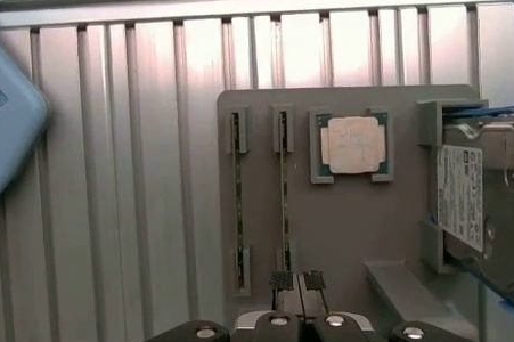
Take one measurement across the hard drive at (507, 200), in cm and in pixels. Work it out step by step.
Real size ≈ 10.1 cm
Edge pixels: (507, 115), (507, 301)
Size in the image = 301 − 115 = 186 px
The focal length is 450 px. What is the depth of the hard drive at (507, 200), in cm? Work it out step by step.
Distance from the camera = focal length × real size / size in the image = 450 × 10.1 / 186 = 24.4 cm
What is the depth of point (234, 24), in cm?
36.7
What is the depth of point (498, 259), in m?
0.25
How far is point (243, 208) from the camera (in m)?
0.36
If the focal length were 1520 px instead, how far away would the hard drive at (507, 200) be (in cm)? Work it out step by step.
Distance from the camera = focal length × real size / size in the image = 1520 × 10.1 / 186 = 82.5 cm
